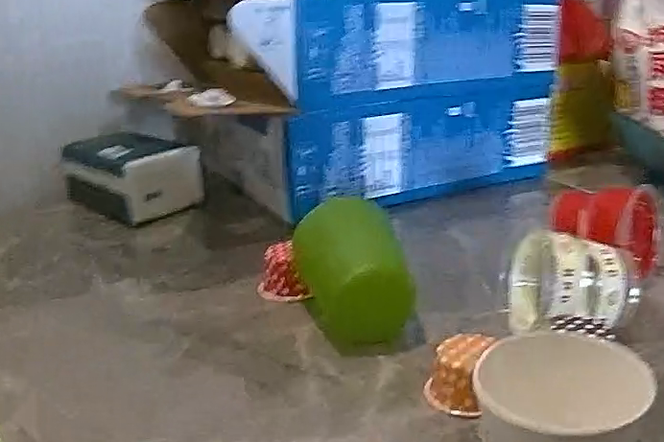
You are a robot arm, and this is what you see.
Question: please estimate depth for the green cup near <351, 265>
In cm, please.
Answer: 42.7 centimeters

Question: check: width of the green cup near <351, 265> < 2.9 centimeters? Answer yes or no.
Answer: No

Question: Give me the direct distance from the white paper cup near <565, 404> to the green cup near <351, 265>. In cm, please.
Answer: 18.0 centimeters

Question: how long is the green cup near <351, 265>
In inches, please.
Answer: 4.0 inches

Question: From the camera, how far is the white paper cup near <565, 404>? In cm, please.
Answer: 28.9 centimeters

